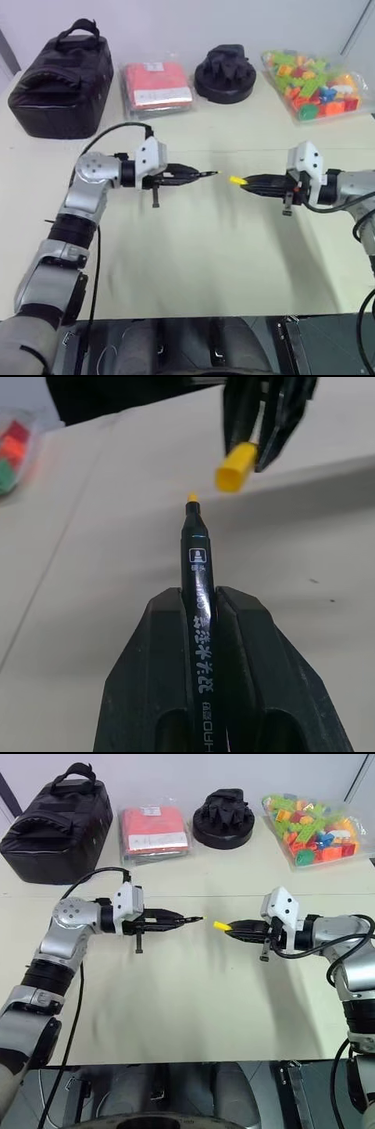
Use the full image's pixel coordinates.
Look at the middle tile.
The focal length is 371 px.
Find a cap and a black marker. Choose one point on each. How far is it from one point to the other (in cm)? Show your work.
Cap: at (236, 468), depth ≈ 13.7 cm
Black marker: at (197, 588), depth ≈ 9.3 cm
Offset across the image ≈ 4.6 cm
Depth offset = 13.7 - 9.3 = 4.4 cm
Total distance = √(offset across the image² + depth offset²) = √(4.6² + 4.4²) = 6.4 cm
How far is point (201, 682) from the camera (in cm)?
7.7
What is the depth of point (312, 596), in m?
0.216
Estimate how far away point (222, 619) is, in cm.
8.2
